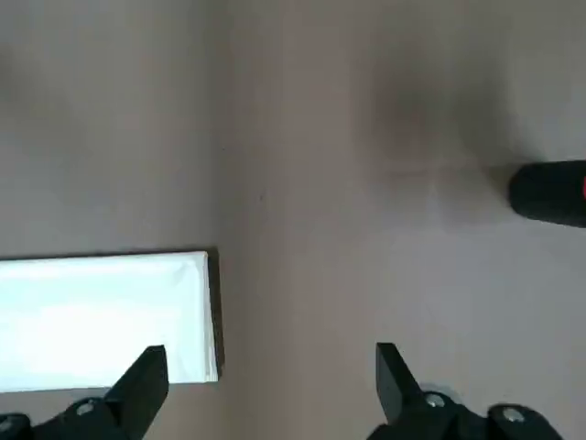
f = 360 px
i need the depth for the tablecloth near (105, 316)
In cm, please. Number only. 60.8
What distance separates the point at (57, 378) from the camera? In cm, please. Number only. 62.0
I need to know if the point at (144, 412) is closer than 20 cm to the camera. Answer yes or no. yes
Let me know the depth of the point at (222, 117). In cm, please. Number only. 56.8
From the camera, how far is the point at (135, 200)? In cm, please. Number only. 58.5
